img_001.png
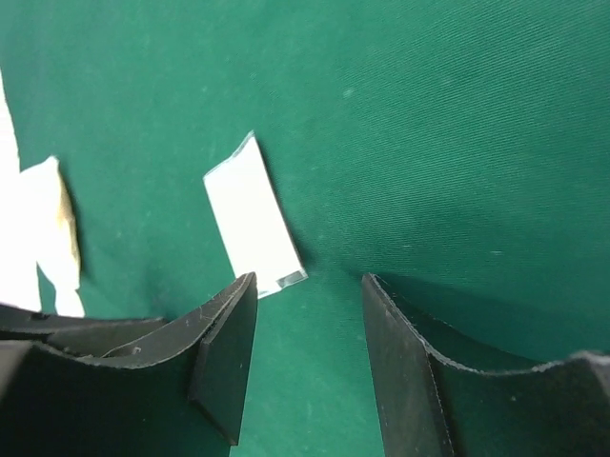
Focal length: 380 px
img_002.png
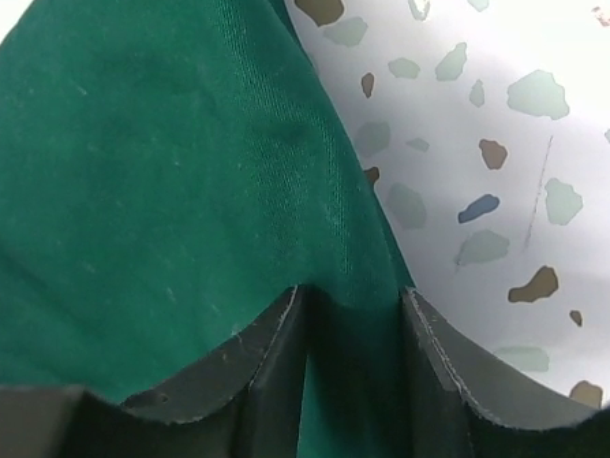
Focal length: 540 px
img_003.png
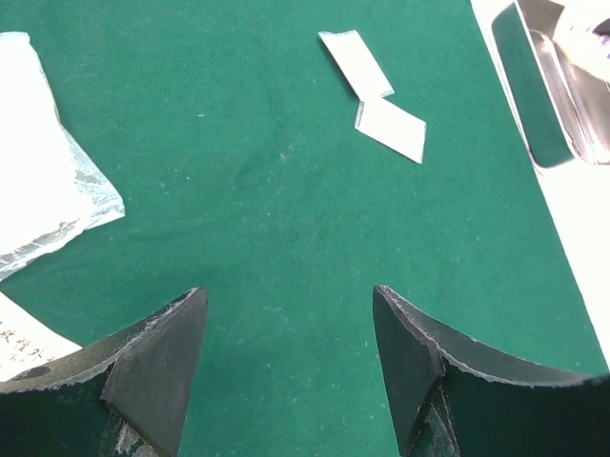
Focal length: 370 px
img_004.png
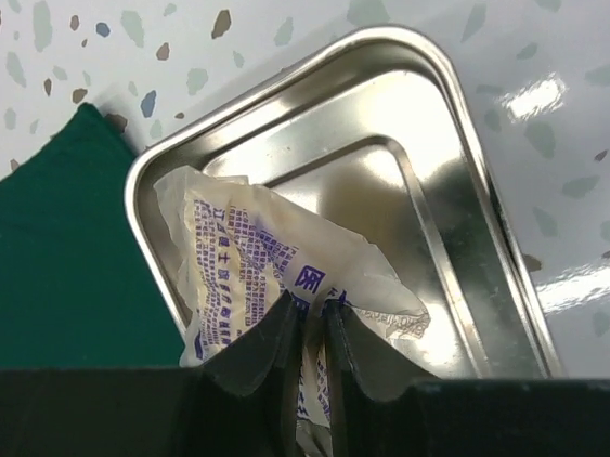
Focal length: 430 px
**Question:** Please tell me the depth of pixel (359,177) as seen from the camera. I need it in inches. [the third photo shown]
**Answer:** 11.8 in

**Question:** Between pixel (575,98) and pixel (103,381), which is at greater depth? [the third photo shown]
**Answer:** pixel (575,98)

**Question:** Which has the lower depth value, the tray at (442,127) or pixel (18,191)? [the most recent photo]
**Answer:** the tray at (442,127)

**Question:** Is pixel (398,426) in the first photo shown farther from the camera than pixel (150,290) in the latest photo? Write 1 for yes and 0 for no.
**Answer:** 0

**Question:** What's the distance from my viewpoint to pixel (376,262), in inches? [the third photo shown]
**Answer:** 11.2 in

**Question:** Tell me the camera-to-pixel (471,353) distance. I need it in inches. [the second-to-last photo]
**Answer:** 3.2 in

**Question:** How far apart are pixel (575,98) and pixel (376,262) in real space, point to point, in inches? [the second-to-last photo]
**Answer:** 17.4 in

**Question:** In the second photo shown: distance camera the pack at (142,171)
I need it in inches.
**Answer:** 7.5 in

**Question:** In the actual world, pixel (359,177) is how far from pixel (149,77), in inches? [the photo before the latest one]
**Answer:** 6.6 in

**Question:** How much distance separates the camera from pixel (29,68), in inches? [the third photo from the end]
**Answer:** 7.9 in

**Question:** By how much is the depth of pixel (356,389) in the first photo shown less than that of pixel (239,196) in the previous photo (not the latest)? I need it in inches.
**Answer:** 3.1 in

